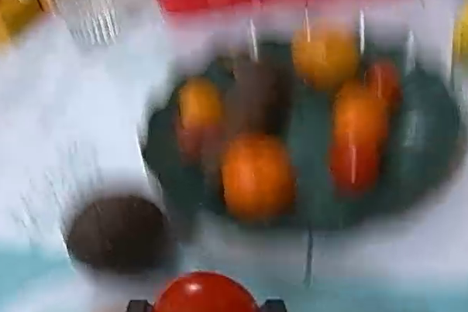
the cherry tomato at (351, 159) physical width (cm): 3.2
